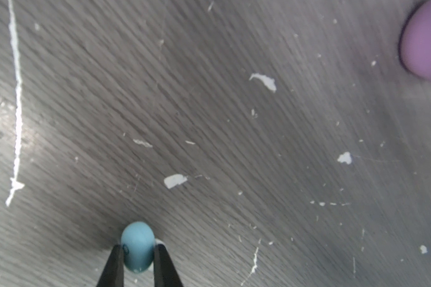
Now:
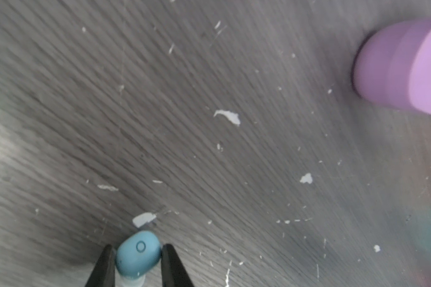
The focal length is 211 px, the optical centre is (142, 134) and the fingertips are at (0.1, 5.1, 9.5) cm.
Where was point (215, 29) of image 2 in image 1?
out of view
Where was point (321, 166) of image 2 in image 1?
[361, 146]
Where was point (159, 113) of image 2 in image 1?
[196, 72]
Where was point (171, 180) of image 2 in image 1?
[204, 143]
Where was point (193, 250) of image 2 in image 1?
[222, 221]
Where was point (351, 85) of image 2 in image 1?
[397, 58]
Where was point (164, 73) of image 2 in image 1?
[202, 31]
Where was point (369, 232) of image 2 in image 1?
[415, 230]
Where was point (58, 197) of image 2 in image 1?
[96, 147]
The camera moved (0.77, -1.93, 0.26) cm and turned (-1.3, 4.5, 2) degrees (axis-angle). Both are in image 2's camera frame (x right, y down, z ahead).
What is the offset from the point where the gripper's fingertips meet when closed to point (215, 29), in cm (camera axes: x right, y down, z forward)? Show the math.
In image 1: out of view, so can't triangulate
Estimated depth ≈ 8.6 cm
Right of the camera ≈ 3.0 cm
Down from the camera ≈ -4.0 cm
Offset = (right, down, depth) - fingertips = (3.0, -4.0, 8.6) - (0.1, 5.1, 9.5) = (2.9, -9.1, -0.9) cm
Would closing now pinch that exact spot? no
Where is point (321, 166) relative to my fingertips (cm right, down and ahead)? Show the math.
In image 1: (361, 146)
Lens distortion: small
With the camera's turn undone = (361, 146) rotated by (1.3, -4.5, -2) degrees = (329, 134)
Parallax in y = 134 - 166 = -32 px
Pixels from centre = 134 - 134 = 0 px
Depth = (focal length · move down - pixels from centre · move ahead) / parallax = (211 · (-1.93) - 0 · 0.26) / (-32) = (-407.23 - 0) / (-32) = -407.23 / (-32) = 12.7 cm
Right of the camera = (x - centre x) · depth / focal length = (321 - 142) · 12.7 / 211 = 10.8 cm
Down from the camera = (y - centre y) · depth / focal length = (166 - 134) · 12.7 / 211 = 1.9 cm
Offset = (right, down, depth) - fingertips = (10.8, 1.9, 12.7) - (0.1, 5.1, 9.5) = (10.7, -3.2, 3.2) cm
Would closing now pinch that exact spot? no
